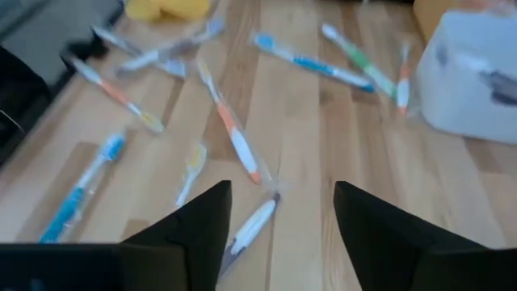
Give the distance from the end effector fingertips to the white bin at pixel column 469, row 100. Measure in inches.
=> Close to 11.1 in.
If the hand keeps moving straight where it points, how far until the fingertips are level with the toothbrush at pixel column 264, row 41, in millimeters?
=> 332 mm or so.
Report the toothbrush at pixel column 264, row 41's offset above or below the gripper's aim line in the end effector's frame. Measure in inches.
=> Move 2.6 in up.
